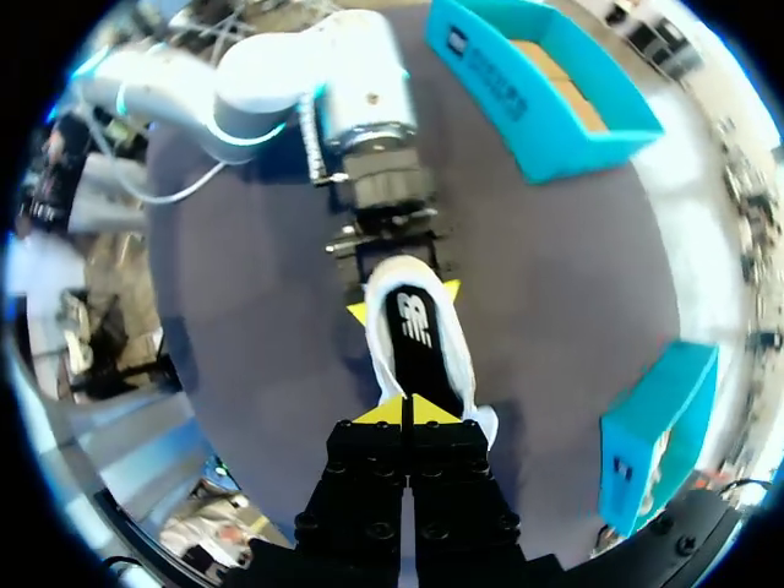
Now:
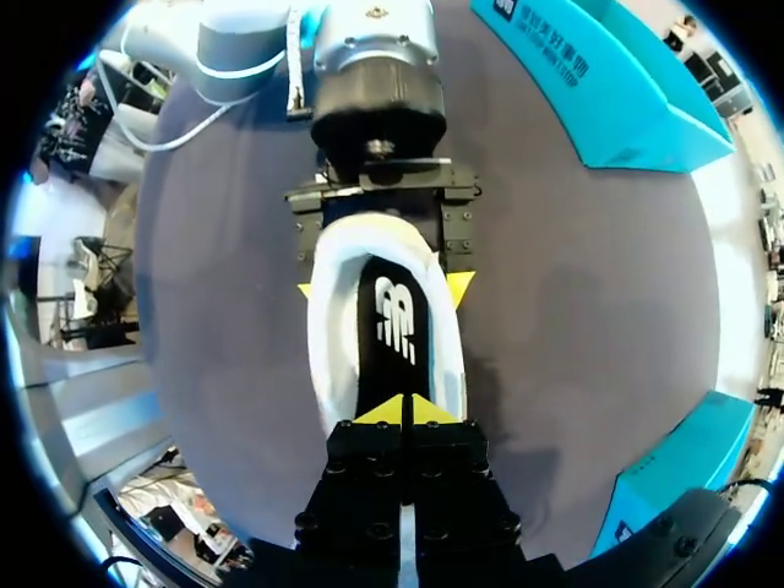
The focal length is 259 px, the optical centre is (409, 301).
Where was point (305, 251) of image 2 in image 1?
[347, 284]
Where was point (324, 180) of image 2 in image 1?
[351, 232]
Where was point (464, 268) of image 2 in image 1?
[452, 278]
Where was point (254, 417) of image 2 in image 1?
[309, 419]
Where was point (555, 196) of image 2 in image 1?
[511, 212]
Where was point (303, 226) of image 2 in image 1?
[343, 266]
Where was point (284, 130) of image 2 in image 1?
[293, 183]
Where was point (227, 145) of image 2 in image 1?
[239, 196]
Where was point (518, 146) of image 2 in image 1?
[480, 177]
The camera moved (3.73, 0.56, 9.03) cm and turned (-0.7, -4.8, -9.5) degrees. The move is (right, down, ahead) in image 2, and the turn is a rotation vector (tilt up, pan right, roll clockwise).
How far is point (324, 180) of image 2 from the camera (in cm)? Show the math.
Match in image 1: (351, 232)
Lens distortion: too large to triangulate
Depth by eye ≈ 15.9 cm
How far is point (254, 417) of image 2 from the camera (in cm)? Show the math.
Match in image 1: (309, 419)
Lens distortion: too large to triangulate
Depth by eye ≈ 22.3 cm
